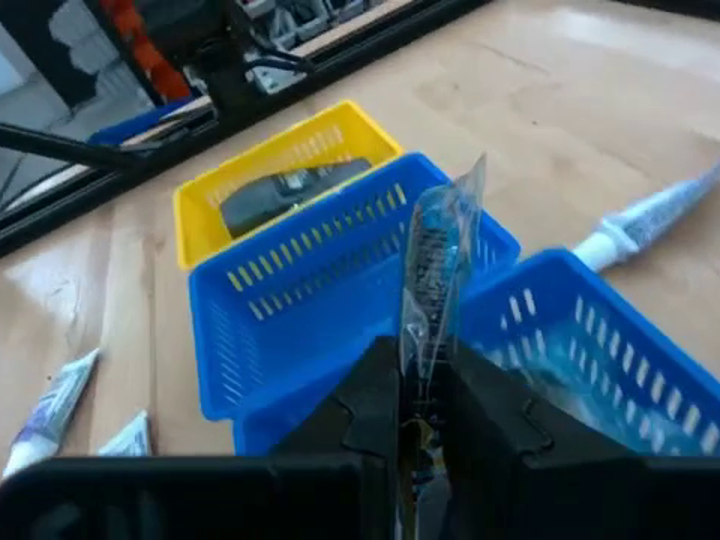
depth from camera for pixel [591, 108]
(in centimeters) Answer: Maybe 35.2 cm.
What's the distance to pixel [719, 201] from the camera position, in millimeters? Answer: 255 mm.
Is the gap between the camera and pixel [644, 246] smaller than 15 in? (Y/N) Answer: Y.
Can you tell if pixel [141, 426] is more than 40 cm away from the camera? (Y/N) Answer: N.
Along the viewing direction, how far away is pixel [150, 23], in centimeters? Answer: It's roughly 46.4 cm from the lens.
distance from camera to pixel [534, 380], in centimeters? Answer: About 20.1 cm.
